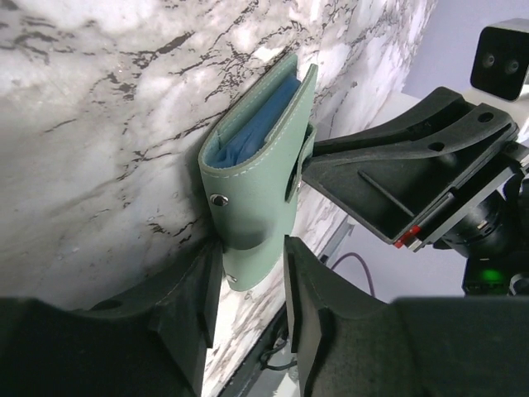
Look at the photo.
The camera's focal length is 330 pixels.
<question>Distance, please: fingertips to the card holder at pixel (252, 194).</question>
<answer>Roughly 36mm.</answer>
